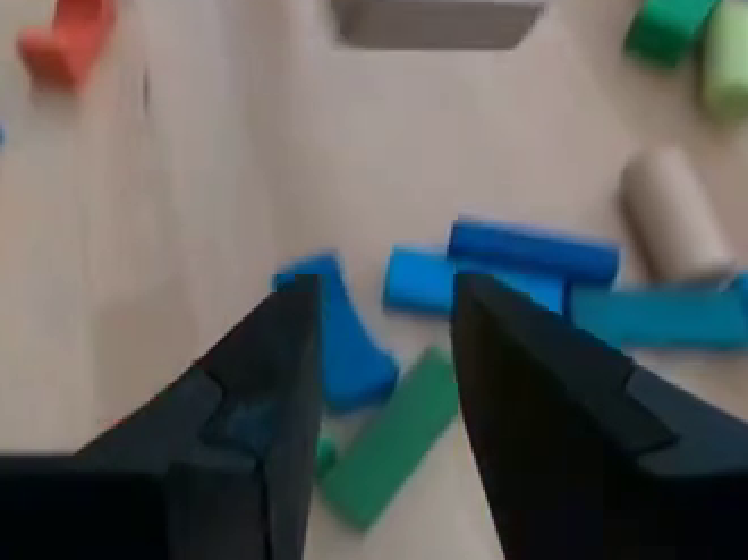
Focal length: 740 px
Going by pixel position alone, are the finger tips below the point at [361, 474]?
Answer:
no
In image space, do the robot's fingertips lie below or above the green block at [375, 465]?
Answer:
above
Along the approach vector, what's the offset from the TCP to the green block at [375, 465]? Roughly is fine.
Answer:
13 cm
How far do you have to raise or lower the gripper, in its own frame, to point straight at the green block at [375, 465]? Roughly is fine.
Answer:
down by 15 cm
